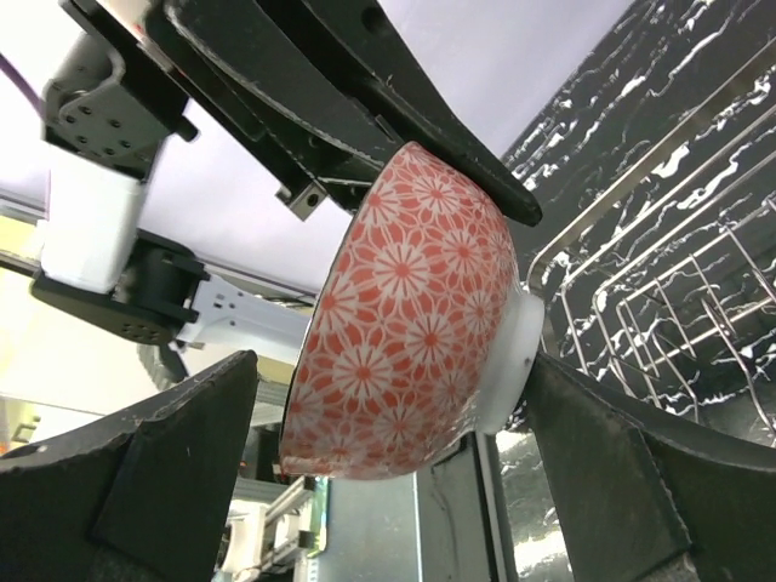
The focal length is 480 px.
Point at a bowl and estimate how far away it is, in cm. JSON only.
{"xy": [421, 340], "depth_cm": 11.1}
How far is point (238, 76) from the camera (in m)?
0.138
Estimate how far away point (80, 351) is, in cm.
223.1
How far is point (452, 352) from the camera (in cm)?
11.4
